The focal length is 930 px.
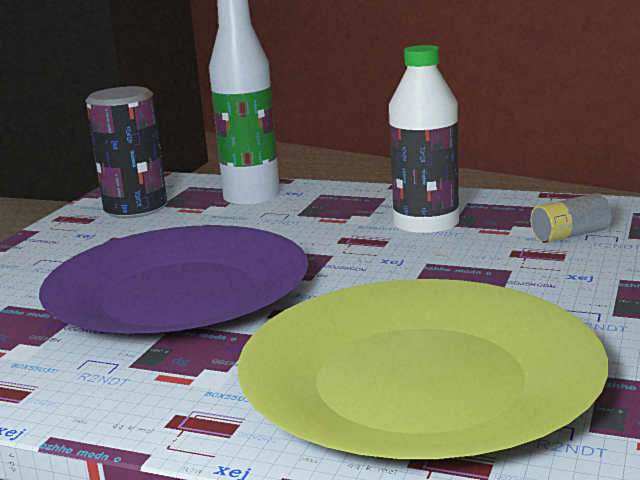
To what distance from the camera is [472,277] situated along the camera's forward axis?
0.753 metres

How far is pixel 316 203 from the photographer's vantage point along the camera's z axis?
0.948m

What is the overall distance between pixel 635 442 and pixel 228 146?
1.767 ft

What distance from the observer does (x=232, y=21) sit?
908 mm

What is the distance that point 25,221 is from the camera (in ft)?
11.777

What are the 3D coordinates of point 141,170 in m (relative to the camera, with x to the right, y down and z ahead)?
(-0.177, -0.069, 0.927)

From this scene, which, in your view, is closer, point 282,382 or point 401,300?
point 282,382

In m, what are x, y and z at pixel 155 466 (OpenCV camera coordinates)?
(-0.095, 0.130, 0.537)

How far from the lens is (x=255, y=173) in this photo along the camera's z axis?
3.119ft

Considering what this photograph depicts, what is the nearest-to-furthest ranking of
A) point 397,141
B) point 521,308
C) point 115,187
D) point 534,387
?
1. point 534,387
2. point 521,308
3. point 397,141
4. point 115,187

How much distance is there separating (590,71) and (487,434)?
10.101 feet

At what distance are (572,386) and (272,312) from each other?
24.7cm

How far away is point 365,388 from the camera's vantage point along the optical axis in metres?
0.594

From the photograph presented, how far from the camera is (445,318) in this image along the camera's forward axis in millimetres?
671

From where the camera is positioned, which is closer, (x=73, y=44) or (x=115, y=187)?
(x=115, y=187)

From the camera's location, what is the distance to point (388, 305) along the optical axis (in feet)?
2.250

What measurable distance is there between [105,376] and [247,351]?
0.104 meters
